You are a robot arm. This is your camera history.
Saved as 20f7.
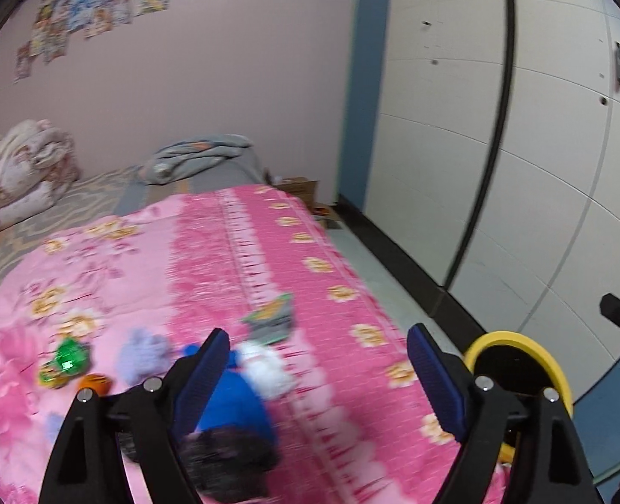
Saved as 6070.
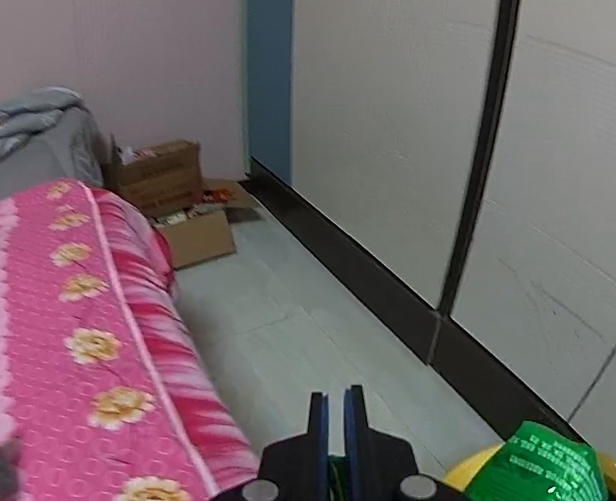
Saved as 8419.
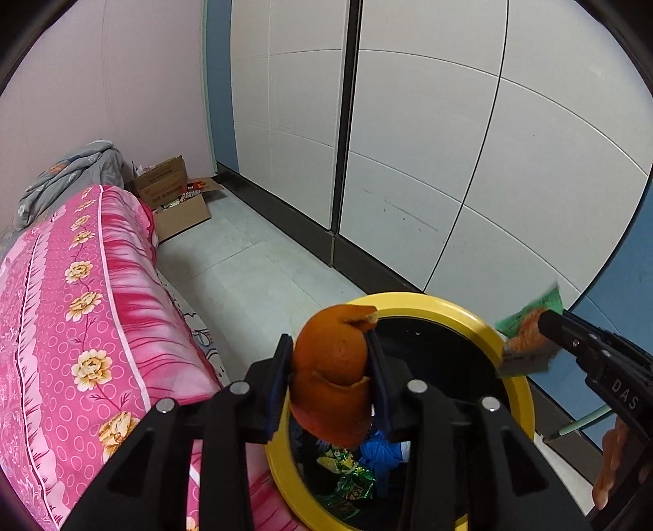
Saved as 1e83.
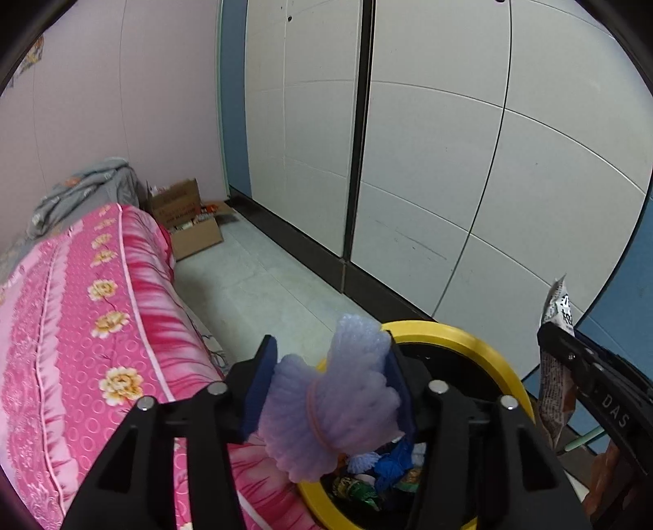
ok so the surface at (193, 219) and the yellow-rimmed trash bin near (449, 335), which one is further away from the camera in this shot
The surface at (193, 219)
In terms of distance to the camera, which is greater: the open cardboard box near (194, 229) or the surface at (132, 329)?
The open cardboard box near (194, 229)
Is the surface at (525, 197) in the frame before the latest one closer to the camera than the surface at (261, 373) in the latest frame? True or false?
False
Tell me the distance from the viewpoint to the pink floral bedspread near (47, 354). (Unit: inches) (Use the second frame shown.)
Around 13.6 inches
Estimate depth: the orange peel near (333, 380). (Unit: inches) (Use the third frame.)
Around 3.4 inches
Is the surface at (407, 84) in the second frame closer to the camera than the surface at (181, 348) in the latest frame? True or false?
False
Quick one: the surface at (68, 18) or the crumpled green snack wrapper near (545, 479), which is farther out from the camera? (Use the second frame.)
The surface at (68, 18)
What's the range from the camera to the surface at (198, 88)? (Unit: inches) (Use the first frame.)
Around 48.1 inches
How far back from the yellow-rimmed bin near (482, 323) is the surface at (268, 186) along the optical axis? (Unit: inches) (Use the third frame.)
Around 33.5 inches
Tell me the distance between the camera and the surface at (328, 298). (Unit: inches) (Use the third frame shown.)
Around 37.9 inches
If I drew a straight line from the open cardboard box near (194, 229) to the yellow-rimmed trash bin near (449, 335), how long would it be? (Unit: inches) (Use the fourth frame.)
Around 52.5 inches
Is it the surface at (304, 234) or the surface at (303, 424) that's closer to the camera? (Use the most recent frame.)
The surface at (303, 424)
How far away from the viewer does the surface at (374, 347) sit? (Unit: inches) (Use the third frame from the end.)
Around 45.8 inches
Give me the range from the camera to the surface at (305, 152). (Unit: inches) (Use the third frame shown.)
Around 31.5 inches
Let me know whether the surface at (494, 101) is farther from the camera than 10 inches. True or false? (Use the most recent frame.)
True
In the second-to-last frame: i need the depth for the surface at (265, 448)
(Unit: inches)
Around 6.1 inches
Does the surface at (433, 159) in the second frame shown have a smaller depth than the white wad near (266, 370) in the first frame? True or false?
False
